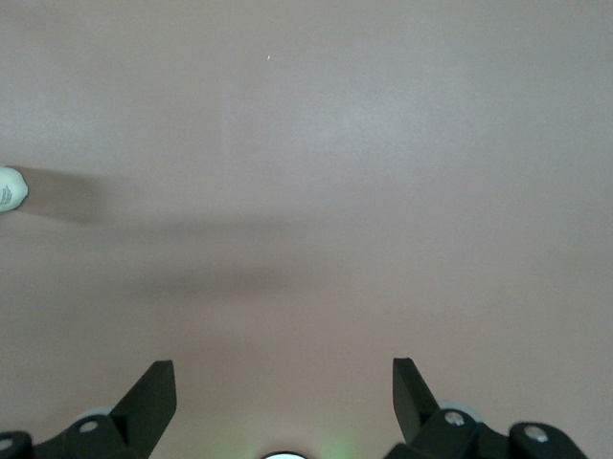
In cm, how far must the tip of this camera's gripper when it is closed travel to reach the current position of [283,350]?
52.0

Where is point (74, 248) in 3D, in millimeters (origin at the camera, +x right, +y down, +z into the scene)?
(-397, 29, 622)

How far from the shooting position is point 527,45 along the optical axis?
57.3 cm

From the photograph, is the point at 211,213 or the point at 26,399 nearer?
the point at 211,213

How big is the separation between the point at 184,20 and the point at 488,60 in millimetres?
476

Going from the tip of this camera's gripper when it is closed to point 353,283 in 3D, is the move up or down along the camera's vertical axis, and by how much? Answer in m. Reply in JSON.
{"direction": "down", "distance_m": 0.031}

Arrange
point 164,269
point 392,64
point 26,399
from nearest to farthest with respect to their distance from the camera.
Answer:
point 392,64 < point 164,269 < point 26,399

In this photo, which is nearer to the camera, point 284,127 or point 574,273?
point 284,127

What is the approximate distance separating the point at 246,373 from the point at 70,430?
0.601 meters

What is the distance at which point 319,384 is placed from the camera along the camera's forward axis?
672 mm

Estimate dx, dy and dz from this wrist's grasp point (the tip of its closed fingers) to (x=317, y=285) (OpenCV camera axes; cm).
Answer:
(2.6, 3.4, 47.5)

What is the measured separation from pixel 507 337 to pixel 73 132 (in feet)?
2.675

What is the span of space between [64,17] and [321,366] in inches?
27.59

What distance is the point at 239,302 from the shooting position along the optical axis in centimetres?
64.3

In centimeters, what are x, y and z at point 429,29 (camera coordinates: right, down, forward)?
(18.7, -31.2, 56.7)

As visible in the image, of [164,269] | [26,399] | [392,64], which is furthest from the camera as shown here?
[26,399]

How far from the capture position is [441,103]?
0.587m

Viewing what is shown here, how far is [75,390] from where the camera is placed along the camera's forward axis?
670mm

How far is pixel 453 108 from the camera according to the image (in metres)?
0.589

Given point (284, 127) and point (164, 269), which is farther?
point (164, 269)

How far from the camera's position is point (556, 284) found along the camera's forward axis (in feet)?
2.111

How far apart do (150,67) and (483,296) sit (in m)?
0.669

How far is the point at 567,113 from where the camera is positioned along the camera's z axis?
1.940 feet

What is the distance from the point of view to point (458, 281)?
0.641m

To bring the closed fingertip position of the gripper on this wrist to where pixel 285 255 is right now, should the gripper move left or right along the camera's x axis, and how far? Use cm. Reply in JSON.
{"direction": "left", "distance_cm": 2.8}

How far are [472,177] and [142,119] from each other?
21.39 inches

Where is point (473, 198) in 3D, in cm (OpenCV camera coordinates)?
(27.5, -5.4, 61.5)
